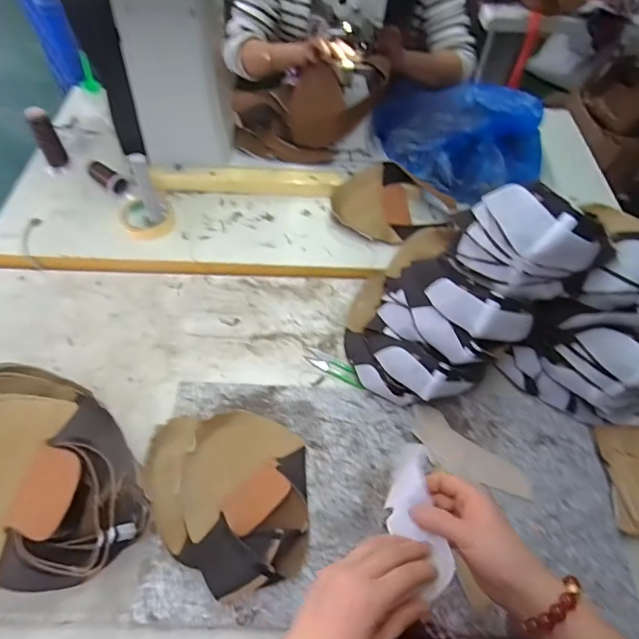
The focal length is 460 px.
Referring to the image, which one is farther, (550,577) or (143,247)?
(143,247)

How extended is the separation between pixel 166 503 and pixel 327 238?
1.662ft

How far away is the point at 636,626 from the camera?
523mm

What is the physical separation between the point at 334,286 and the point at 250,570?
1.521ft

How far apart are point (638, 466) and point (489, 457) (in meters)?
0.19

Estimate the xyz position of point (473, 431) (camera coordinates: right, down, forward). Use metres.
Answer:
(0.217, 0.158, 0.650)

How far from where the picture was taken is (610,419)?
2.077ft

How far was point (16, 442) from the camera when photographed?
1.579ft

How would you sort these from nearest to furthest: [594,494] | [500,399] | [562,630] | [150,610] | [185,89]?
[562,630]
[150,610]
[594,494]
[500,399]
[185,89]

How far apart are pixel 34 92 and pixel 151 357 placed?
2.22m

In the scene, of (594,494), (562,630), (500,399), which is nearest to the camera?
(562,630)

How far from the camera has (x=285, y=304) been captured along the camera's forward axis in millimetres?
780

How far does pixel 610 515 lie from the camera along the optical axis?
0.58 meters

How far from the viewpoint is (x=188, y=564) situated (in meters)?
0.54

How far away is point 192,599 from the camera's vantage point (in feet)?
1.75

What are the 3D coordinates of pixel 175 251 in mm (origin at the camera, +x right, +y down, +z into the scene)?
(-254, -120, 811)

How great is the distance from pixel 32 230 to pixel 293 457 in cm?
61.2

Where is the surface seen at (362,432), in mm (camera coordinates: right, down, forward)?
(60, 160, 649)

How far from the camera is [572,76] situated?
2057 mm

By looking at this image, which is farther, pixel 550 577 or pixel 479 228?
pixel 479 228

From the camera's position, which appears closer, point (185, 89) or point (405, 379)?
point (405, 379)

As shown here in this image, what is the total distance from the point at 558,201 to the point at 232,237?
1.817 feet

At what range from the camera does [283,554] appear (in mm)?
533
